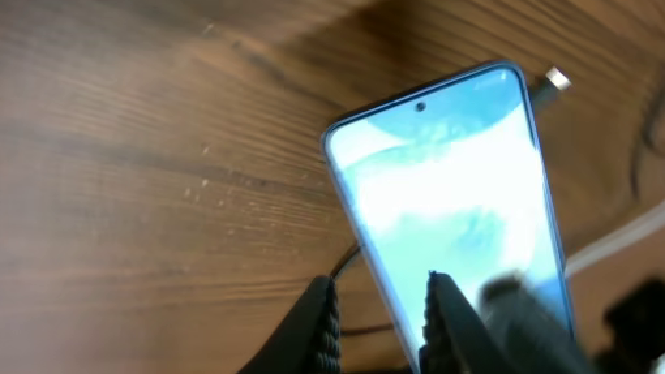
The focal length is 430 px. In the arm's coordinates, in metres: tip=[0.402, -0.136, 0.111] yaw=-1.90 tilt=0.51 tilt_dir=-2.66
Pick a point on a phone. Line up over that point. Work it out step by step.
Phone: at (436, 162)
Spot straight below the gripper: (257, 34)
Gap right in the picture: about 0.048 m
Gap up in the picture: about -0.024 m
Picture right, in the arm's axes = (cos(yaw), sin(yaw)) = (cos(-1.90), sin(-1.90)) = (-0.323, -0.946)
Picture up, in the arm's axes = (-sin(yaw), cos(yaw)) = (0.946, -0.323)
Move = gap right * picture right + gap up * picture up = 0.048 * (-0.323, -0.946) + (-0.024) * (0.946, -0.323) = (-0.038, -0.038) m
Target = tip + move = (0.402, -0.136) + (-0.038, -0.038) = (0.364, -0.174) m
Distance to move = sqrt((-0.038)^2 + (-0.038)^2) = 0.054 m
Already lined up (within 0.02 m)? 0.054 >= 0.02, so no
